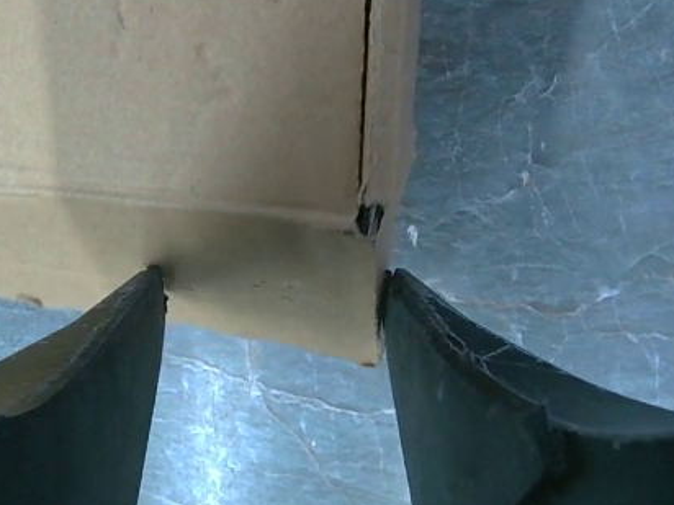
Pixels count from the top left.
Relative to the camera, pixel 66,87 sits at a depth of 5.9 inches.
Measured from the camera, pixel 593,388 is 3.3 inches away.
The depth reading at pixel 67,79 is 5.8 inches.
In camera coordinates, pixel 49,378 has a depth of 3.2 inches.
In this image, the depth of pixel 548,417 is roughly 2.8 inches.
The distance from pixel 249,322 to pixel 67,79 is 3.1 inches.
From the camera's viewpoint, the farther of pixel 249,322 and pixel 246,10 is pixel 249,322.
